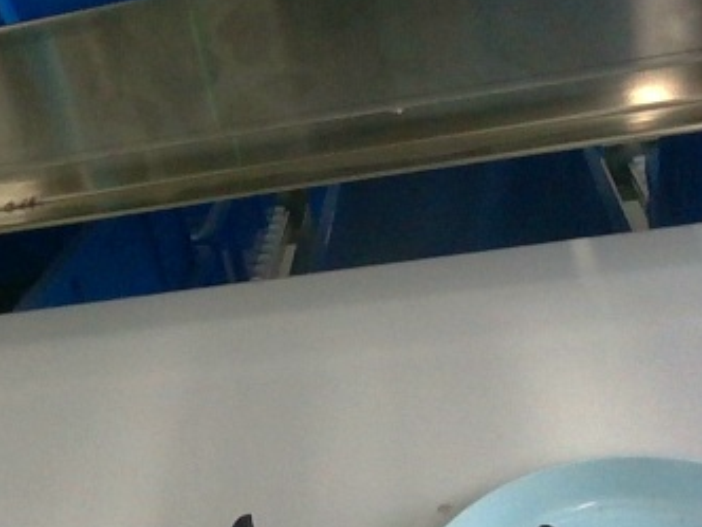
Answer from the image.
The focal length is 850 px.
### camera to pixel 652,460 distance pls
12.8 inches

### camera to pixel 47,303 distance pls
25.8 inches

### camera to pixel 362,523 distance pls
13.7 inches

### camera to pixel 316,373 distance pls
16.9 inches

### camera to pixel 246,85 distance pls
15.3 inches

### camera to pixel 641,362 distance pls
15.5 inches

